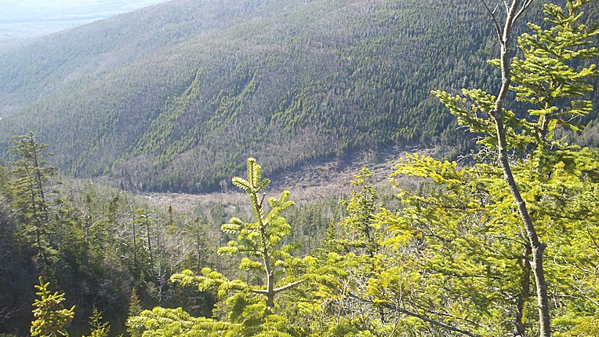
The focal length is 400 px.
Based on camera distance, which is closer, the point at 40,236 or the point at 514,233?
the point at 514,233

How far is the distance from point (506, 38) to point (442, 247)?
3864 millimetres

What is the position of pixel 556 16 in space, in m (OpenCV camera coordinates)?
(4.39, -2.60, 6.81)

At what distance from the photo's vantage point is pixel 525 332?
6.50 meters

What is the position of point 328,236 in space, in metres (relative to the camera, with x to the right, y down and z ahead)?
(1.95, 4.66, 27.02)

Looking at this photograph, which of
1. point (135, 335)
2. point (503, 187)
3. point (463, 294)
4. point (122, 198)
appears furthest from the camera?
point (122, 198)

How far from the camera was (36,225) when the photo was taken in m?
31.5

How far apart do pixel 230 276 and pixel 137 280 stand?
10079 millimetres

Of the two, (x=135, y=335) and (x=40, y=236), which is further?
(x=40, y=236)

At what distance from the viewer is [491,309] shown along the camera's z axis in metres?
6.25

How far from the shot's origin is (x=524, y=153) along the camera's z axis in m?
6.41

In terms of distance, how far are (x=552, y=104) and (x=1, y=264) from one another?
3534 centimetres

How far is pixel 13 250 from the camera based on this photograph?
3002cm

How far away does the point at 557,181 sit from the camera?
5341mm

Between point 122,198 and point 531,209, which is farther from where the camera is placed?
point 122,198

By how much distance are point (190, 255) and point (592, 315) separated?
38381 mm

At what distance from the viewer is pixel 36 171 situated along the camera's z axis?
3089cm

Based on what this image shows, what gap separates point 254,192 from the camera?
5484mm

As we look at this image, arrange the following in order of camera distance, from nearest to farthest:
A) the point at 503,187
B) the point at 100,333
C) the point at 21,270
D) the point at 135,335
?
1. the point at 503,187
2. the point at 100,333
3. the point at 135,335
4. the point at 21,270

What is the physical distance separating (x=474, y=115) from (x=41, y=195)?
37.4 metres

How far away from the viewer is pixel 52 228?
33.8 m

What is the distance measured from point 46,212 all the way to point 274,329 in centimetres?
3444

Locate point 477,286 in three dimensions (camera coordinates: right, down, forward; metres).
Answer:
(2.79, 1.84, 6.19)
